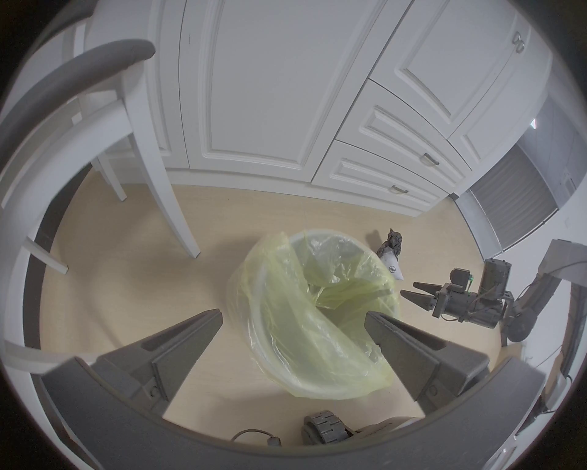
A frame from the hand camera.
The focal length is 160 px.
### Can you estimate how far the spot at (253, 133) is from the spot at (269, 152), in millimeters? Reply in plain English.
Around 73 millimetres, point to point.

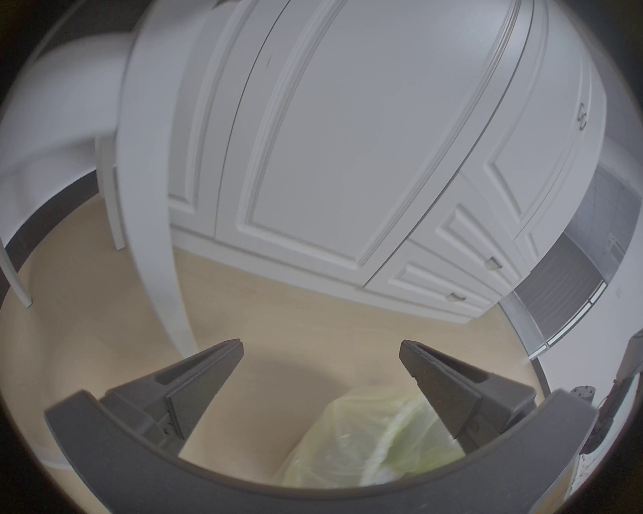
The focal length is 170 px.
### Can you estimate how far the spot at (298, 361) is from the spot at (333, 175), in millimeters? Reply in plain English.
Around 374 millimetres, point to point.

